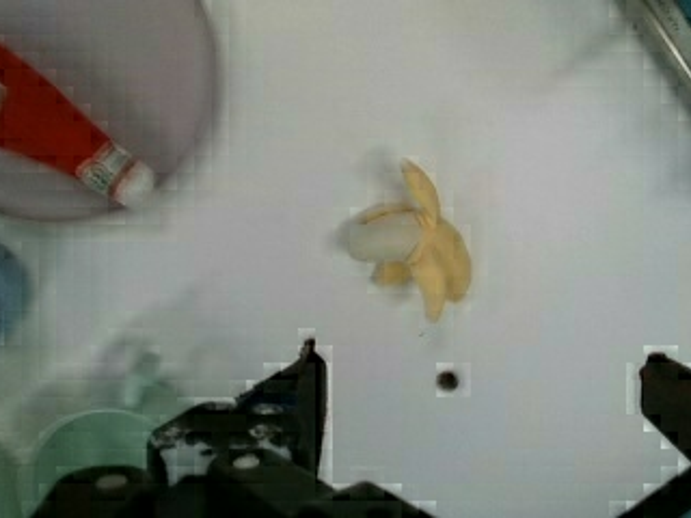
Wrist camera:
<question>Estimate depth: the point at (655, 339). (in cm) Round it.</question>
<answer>Around 52 cm</answer>
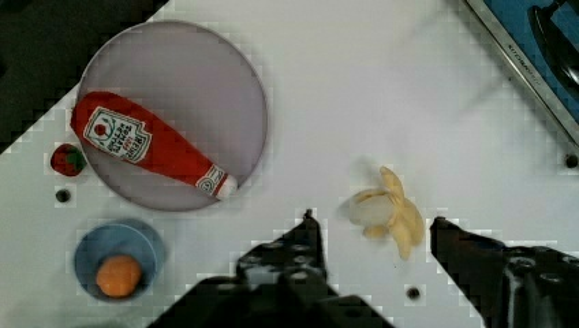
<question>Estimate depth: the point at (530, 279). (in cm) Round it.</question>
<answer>Around 12 cm</answer>
